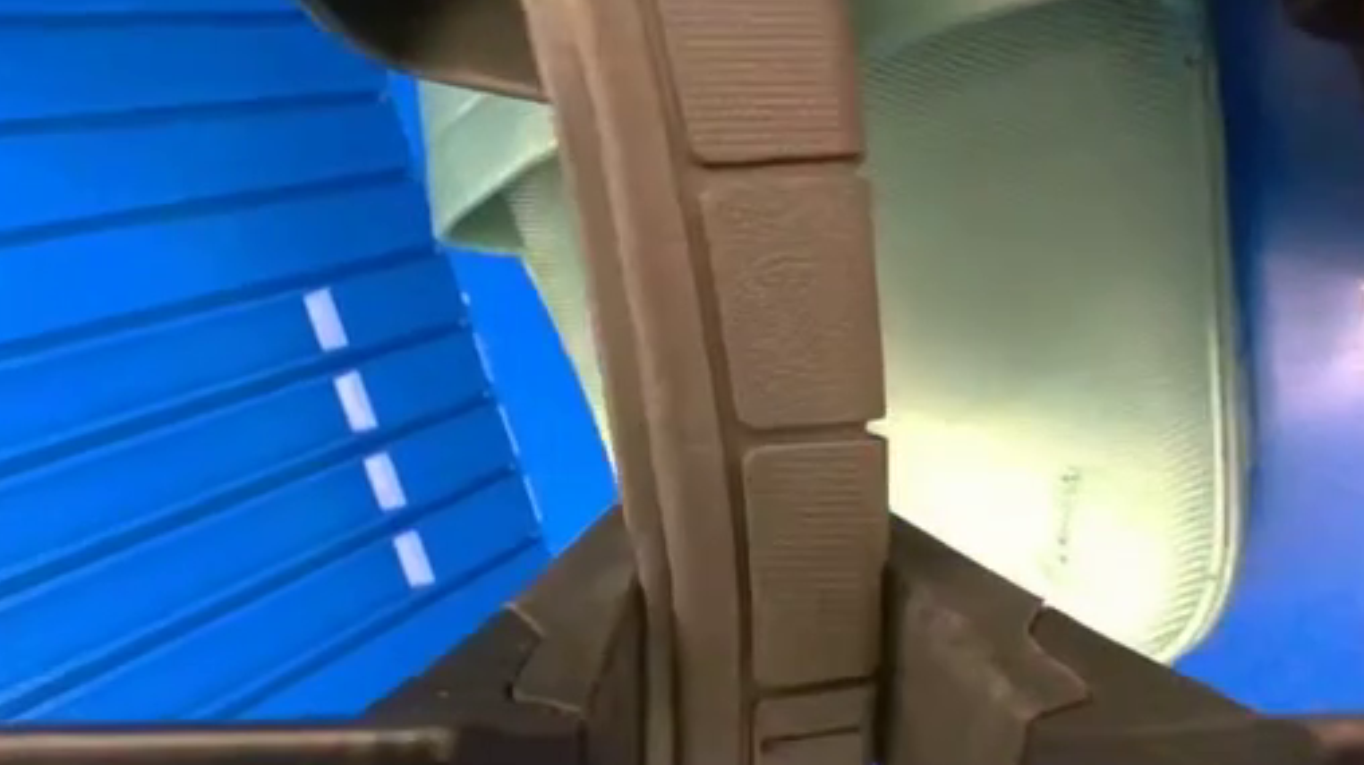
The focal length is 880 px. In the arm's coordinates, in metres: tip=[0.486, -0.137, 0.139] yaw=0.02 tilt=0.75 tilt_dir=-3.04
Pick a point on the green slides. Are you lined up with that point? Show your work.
Green slides: pixel (1051, 307)
Going straight down, the gripper lands at: (1072, 332)
Offset right in the image ≈ -0.005 m
Offset up in the image ≈ 0.004 m
Image right, in the arm's axes = (cos(yaw), sin(yaw)) = (cos(0.02), sin(0.02)) = (1.000, 0.020)
Image up, in the arm's axes = (-sin(yaw), cos(yaw)) = (-0.020, 1.000)
Move = offset right * image right + offset up * image up = -0.005 * (1.000, 0.020) + 0.004 * (-0.020, 1.000) = (-0.005, 0.004) m
Goal = tip + move = (0.486, -0.137) + (-0.005, 0.004) = (0.481, -0.133) m
Length of the move = sqrt((-0.005)^2 + 0.004^2) = 0.006 m
Lined up (within 0.02 m)? 0.006 < 0.02, so yes
